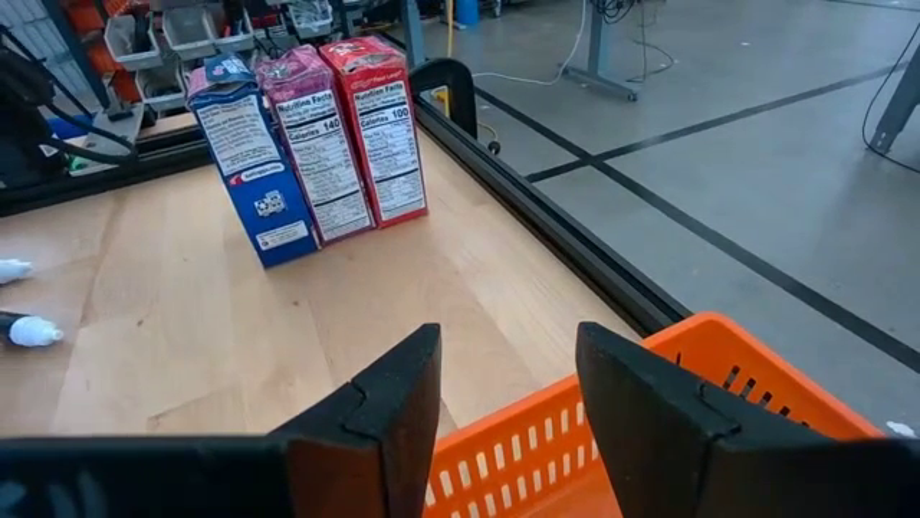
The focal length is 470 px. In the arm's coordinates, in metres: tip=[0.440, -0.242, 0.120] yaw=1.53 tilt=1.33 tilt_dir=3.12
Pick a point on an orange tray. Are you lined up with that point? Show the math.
Orange tray: at (515, 465)
Where the gripper would land, going straight down: below the image
Offset right in the image ≈ 0.002 m
Offset up in the image ≈ 0.019 m
Image right, in the arm's axes = (cos(yaw), sin(yaw)) = (cos(1.53), sin(1.53)) = (0.041, 0.999)
Image up, in the arm's axes = (-sin(yaw), cos(yaw)) = (-0.999, 0.041)
Move = offset right × image right + offset up × image up = 0.002 × (0.041, 0.999) + 0.019 × (-0.999, 0.041) = (-0.019, 0.003) m
Target = tip + move = (0.440, -0.242) + (-0.019, 0.003) = (0.421, -0.239) m
Length of the move = √((-0.019)² + 0.003²) = 0.019 m
Lined up (within 0.02 m)? 0.019 < 0.02, so yes
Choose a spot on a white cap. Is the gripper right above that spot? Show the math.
White cap: at (33, 331)
Where the gripper would land, going straight down: below the image
Offset right in the image ≈ -0.280 m
Offset up in the image ≈ 0.125 m
Image right, in the arm's axes = (cos(yaw), sin(yaw)) = (cos(1.53), sin(1.53)) = (0.041, 0.999)
Image up, in the arm's axes = (-sin(yaw), cos(yaw)) = (-0.999, 0.041)
Move = offset right × image right + offset up × image up = -0.280 × (0.041, 0.999) + 0.125 × (-0.999, 0.041) = (-0.136, -0.275) m
Target = tip + move = (0.440, -0.242) + (-0.136, -0.275) = (0.304, -0.517) m
Length of the move = √((-0.136)² + (-0.275)²) = 0.307 m
Lined up (within 0.02 m)? 0.307 ≥ 0.02, so no
